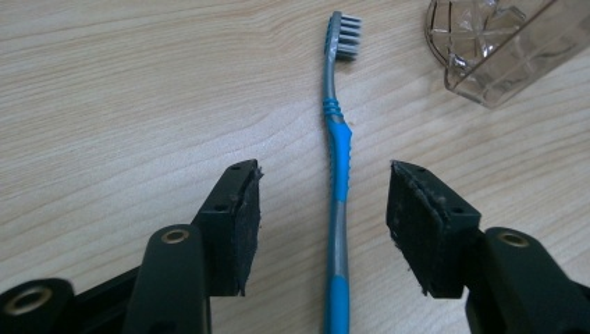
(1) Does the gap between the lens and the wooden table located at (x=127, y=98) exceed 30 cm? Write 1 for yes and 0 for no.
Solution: 0
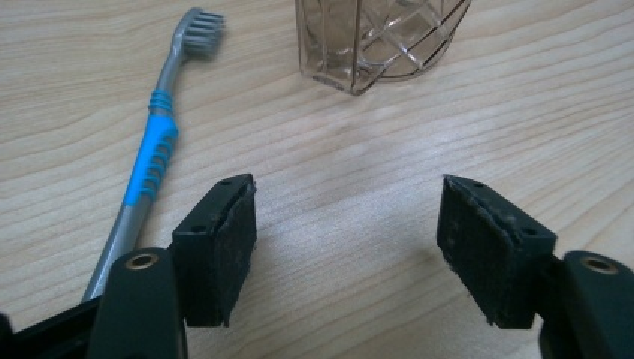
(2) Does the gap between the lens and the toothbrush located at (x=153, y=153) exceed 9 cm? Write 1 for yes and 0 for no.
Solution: 1
